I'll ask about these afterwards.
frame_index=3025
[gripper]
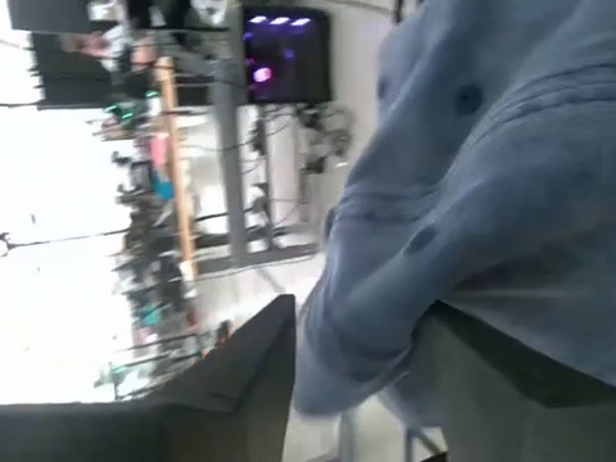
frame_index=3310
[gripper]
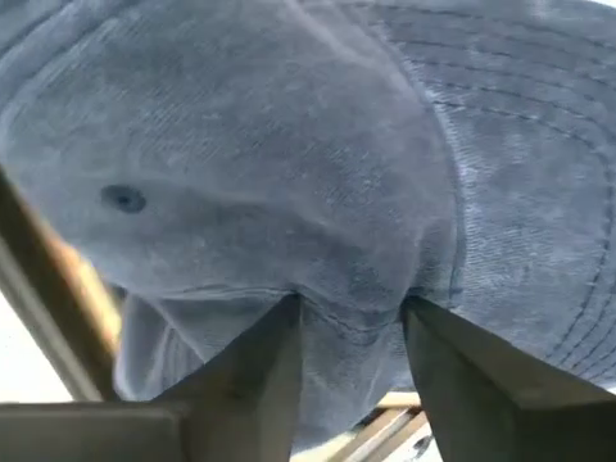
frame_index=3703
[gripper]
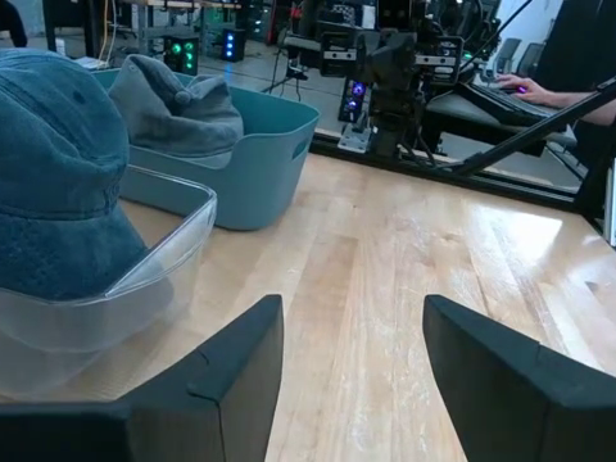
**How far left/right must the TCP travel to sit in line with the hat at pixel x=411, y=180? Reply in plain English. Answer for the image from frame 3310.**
The lateral offset of the hat at pixel x=411, y=180 from the gripper fingertips is 1.4 cm right.

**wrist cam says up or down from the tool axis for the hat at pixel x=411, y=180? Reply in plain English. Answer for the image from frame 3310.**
Per the wrist feed, pointing the jaws at the hat at pixel x=411, y=180 needs a move up.

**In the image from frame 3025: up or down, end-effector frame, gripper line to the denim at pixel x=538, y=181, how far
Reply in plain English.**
The up/down offset of the denim at pixel x=538, y=181 from the tool axis, in the gripper's own frame, is 3.4 cm up.

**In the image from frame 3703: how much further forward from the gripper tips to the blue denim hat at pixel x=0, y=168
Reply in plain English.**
Along where the gripper points, the separation between its tips and the blue denim hat at pixel x=0, y=168 is 10.3 cm.

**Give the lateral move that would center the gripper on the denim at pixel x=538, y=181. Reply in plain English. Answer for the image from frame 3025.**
The side offset from the fingertips to the denim at pixel x=538, y=181 works out to 4.4 cm right.

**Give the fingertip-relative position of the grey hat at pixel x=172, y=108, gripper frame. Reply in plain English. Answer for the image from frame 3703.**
The hand-frame displacement from the fingertips to the grey hat at pixel x=172, y=108 is 16.4 cm left, 3.1 cm up and 38.2 cm forward.

